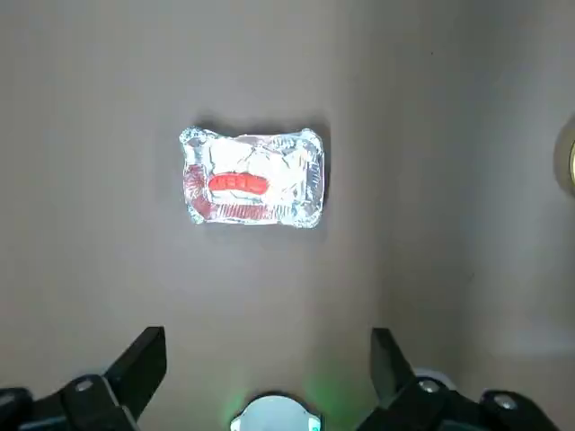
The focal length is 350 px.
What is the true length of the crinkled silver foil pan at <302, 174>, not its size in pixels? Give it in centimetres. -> Estimated 22.7 centimetres.
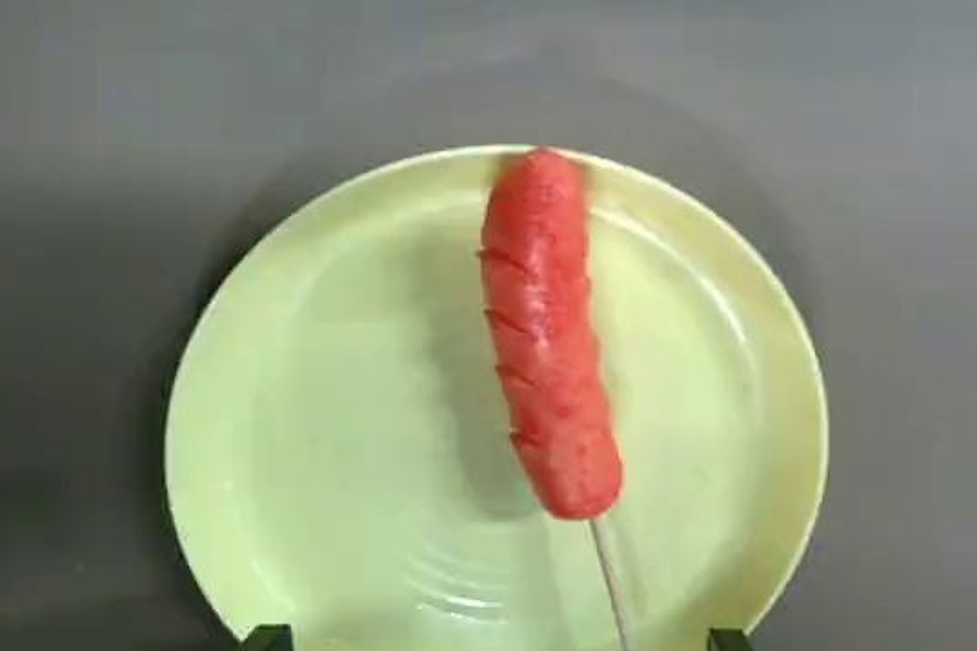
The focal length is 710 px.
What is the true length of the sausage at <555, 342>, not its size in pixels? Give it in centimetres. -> Estimated 9.3 centimetres.
